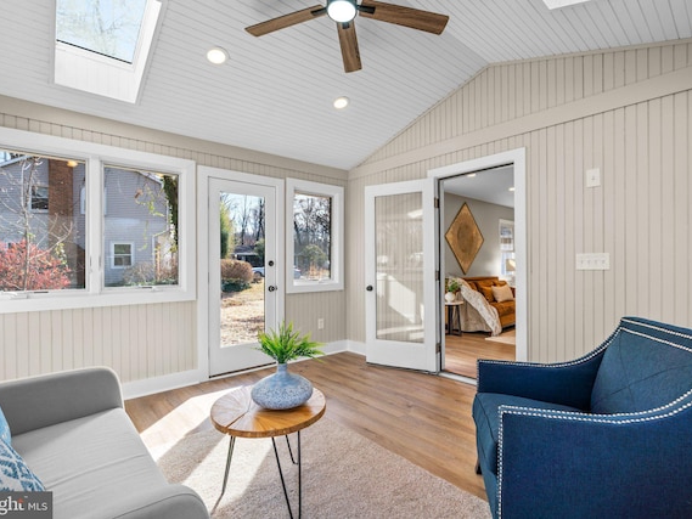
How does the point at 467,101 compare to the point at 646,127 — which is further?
the point at 467,101

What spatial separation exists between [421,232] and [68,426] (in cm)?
325

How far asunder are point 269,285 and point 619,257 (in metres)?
3.28

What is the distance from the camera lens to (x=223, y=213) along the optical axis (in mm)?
3866

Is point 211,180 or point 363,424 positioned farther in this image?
point 211,180

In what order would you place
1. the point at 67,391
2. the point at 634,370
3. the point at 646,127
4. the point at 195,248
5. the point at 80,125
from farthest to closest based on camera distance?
the point at 195,248, the point at 80,125, the point at 646,127, the point at 67,391, the point at 634,370

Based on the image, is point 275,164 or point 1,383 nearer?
point 1,383

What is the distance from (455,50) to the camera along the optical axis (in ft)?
10.5

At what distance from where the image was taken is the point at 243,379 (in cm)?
373

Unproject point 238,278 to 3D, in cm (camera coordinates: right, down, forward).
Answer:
(-115, 21, 397)

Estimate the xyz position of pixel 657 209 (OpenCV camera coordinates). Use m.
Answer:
(2.15, -0.34, 2.45)

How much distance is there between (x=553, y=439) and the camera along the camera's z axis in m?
1.20

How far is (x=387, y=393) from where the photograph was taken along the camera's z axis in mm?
3290

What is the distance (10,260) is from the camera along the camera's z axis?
9.34 feet

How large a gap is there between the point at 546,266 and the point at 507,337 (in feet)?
9.01

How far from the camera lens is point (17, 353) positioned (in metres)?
2.82

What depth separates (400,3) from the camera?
2.65 meters

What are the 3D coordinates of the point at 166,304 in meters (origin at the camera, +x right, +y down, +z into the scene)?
(-1.69, 0.42, 3.50)

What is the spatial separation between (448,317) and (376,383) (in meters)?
2.71

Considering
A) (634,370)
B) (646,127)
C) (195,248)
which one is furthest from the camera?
(195,248)

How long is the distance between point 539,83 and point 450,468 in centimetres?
304

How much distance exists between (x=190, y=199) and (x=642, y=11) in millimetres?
3737

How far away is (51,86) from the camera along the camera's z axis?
2.77m
